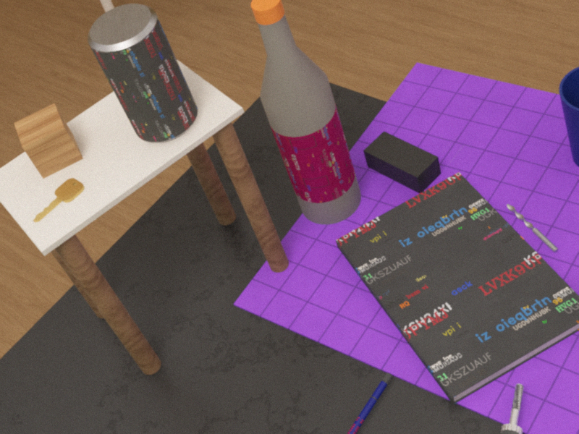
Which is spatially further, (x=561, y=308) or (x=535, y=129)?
(x=535, y=129)

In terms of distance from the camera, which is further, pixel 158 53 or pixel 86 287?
pixel 86 287

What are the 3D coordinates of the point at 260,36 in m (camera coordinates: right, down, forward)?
(-0.083, -0.511, 2.533)

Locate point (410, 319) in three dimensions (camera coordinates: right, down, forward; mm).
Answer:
(127, 108, 943)

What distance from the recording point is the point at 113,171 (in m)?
0.859

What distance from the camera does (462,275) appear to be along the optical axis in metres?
0.961

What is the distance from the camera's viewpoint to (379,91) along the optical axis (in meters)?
2.256

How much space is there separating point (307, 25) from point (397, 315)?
168.9cm

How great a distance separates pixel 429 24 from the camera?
2.377 m

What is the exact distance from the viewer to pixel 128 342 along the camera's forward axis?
0.949 meters

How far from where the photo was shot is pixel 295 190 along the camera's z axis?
1.057 meters

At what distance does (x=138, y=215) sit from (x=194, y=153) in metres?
1.190

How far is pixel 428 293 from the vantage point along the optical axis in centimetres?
95.8

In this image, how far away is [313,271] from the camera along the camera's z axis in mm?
1035

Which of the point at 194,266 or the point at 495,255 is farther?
the point at 194,266

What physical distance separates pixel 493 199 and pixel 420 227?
0.095 m

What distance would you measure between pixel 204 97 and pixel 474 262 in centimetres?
34.0
